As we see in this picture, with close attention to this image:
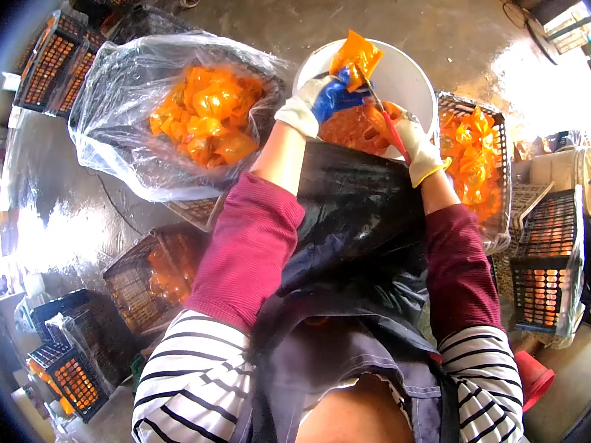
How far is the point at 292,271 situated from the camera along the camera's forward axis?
1.223 ft

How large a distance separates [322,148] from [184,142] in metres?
0.409

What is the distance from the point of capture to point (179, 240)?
2.356ft

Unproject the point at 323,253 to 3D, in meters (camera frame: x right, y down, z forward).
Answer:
(0.045, 0.052, 0.367)

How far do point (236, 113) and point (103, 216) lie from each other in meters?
0.974

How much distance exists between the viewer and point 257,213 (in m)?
0.271

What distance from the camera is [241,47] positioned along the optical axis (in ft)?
1.240

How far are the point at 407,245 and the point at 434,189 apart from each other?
0.130 meters

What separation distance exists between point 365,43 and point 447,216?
0.298 meters

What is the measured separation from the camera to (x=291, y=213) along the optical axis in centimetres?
28.8

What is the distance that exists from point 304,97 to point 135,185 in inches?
15.01

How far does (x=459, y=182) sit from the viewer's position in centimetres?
55.4

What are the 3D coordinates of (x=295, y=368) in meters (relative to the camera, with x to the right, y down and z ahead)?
(-0.002, 0.121, 0.158)

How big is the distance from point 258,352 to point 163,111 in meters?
0.634

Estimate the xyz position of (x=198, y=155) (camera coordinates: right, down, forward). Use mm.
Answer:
(-251, -167, 528)

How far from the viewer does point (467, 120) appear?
495mm

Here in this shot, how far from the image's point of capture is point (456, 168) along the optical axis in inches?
21.35

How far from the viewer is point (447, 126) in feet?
1.710
